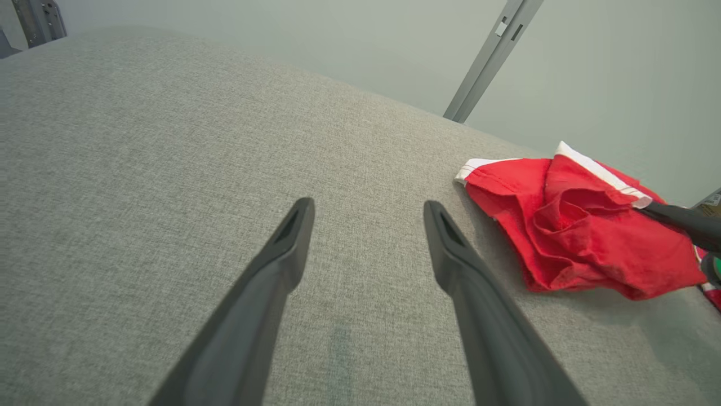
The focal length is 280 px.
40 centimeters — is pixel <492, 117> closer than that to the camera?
no

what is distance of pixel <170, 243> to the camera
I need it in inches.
approximately 5.8 inches

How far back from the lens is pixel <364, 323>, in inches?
approximately 6.0 inches

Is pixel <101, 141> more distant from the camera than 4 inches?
yes

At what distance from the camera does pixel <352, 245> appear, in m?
approximately 0.183 meters

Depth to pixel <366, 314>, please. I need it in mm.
approximately 157 millimeters

